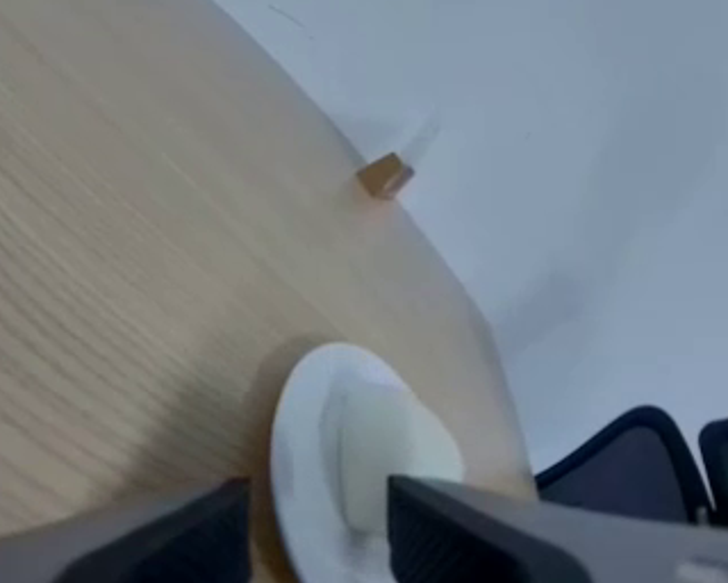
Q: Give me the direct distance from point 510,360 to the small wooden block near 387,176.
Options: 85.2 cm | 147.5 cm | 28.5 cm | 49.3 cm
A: 49.3 cm
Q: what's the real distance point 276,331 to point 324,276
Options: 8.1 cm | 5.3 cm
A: 8.1 cm
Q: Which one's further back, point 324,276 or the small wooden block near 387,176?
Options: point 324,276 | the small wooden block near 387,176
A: the small wooden block near 387,176
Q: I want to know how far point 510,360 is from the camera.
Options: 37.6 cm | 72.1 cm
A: 72.1 cm
